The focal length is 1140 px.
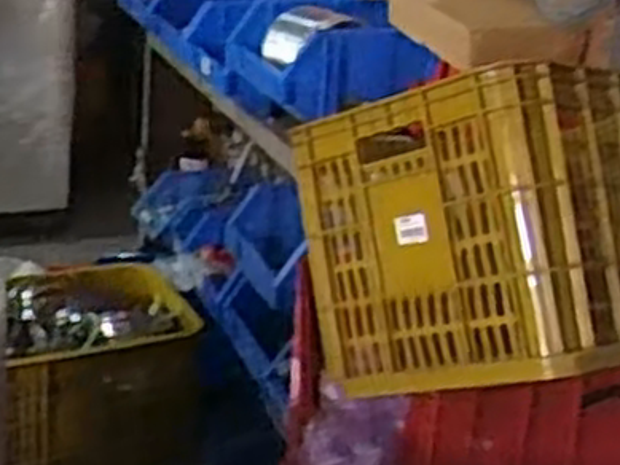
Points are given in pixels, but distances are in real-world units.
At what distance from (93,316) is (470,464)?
1243 millimetres

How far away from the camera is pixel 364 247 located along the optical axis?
133.6 centimetres

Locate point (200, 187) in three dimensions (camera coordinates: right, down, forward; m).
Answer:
(-0.281, -0.117, 2.917)

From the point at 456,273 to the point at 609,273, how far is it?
6.64 inches

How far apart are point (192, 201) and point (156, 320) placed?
450 millimetres

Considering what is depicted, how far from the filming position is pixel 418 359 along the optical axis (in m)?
1.308

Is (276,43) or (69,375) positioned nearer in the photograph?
(276,43)

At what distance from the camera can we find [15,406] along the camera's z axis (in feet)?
7.232

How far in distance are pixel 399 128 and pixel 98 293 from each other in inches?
53.02

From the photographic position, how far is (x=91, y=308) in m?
2.461

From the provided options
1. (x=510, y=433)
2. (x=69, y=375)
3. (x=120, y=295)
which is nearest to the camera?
(x=510, y=433)

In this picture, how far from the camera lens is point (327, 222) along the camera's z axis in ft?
4.470

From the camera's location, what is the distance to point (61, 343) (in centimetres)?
223.4

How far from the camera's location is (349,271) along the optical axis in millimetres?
1354

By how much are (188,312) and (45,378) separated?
1.173 feet

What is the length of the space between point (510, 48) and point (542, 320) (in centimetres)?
83.7

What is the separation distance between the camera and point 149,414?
88.07 inches

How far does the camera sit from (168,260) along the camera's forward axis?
262.1 cm

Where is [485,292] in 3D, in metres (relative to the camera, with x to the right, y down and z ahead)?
(0.188, 0.064, 1.220)

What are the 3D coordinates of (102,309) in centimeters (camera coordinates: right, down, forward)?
(-44.5, 16.5, 247.1)

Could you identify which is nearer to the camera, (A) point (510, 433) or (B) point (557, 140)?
(B) point (557, 140)

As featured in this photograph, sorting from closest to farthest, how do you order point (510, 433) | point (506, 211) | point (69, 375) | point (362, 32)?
point (506, 211)
point (510, 433)
point (362, 32)
point (69, 375)

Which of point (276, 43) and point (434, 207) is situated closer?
point (434, 207)
